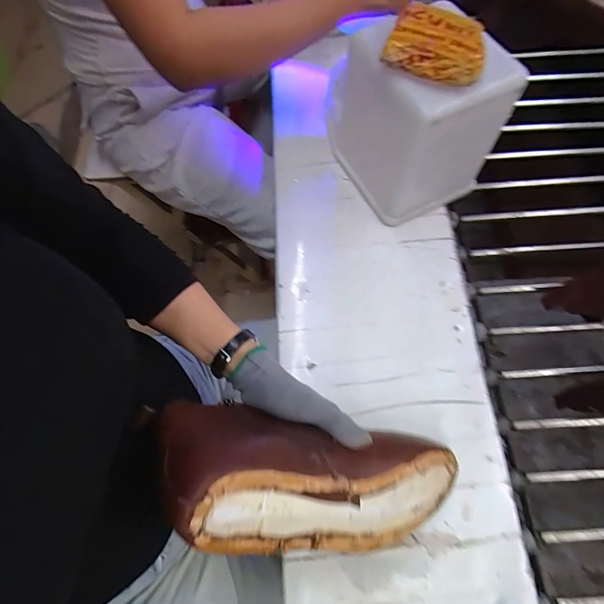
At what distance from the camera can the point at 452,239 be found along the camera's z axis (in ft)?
1.59

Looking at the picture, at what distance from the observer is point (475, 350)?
0.43m

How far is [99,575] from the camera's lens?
52.6 cm

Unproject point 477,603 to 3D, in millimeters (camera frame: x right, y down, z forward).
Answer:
(162, 277, 318)

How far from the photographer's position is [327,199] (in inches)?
20.29

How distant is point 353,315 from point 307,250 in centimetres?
11.1

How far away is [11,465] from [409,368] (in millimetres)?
628

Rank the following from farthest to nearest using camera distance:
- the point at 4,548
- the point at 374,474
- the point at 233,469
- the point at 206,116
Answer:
the point at 206,116 → the point at 4,548 → the point at 374,474 → the point at 233,469

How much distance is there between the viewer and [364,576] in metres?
0.33

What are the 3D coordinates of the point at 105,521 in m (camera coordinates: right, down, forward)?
(-0.321, 0.361, 0.573)

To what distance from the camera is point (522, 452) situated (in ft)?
1.84

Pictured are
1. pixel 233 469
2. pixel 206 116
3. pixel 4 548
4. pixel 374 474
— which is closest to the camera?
pixel 233 469

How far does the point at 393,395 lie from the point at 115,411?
1.630 feet

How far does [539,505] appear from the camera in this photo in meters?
0.52

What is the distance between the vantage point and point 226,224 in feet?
2.38

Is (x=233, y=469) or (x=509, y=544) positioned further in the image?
(x=509, y=544)

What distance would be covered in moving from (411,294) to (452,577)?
29.4cm

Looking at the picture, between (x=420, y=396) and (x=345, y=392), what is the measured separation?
83 mm

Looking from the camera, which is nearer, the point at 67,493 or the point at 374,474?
the point at 374,474

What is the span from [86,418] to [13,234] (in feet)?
1.04

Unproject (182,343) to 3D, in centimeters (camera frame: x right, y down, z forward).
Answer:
(-11.8, 4.3, 35.7)

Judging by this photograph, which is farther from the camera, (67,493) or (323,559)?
(67,493)

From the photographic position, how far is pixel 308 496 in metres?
0.25
